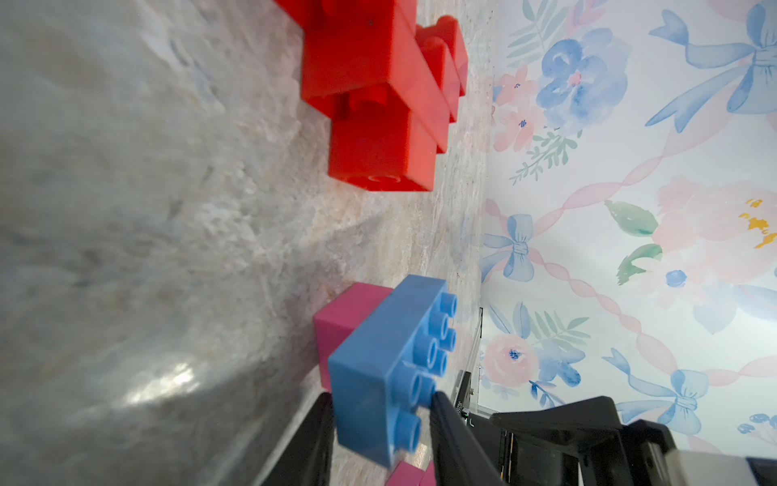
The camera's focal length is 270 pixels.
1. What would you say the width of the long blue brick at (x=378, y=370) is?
approx. 3.3 cm
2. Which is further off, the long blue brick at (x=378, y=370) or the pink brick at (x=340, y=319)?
the pink brick
